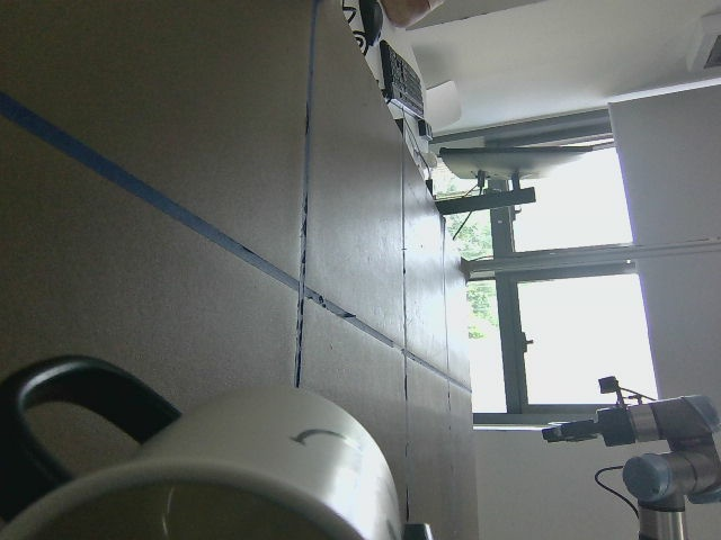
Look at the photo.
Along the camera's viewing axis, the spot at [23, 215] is 8.7 inches out.
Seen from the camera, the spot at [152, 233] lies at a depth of 11.7 inches.
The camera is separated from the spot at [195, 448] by 4.4 inches.
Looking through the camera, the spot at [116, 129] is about 10.9 inches away.
